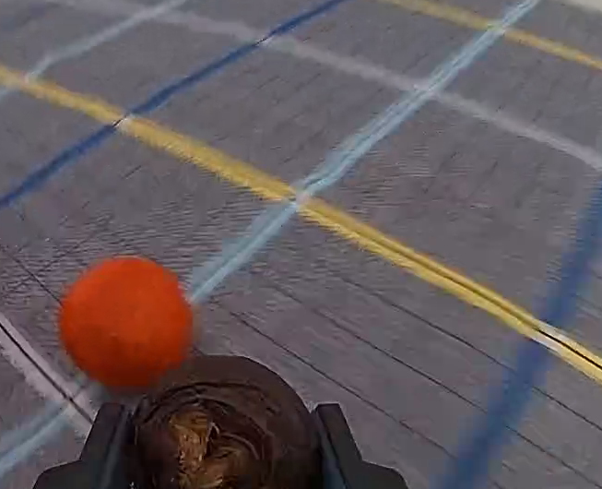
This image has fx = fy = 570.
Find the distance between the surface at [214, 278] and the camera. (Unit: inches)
approx. 7.4 inches

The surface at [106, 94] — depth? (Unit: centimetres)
approx. 28.2 centimetres

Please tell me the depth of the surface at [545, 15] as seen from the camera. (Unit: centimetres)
approx. 35.8 centimetres

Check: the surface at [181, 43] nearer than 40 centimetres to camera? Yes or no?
yes

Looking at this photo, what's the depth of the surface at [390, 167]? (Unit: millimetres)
approx. 229 millimetres

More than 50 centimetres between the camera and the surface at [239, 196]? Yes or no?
no

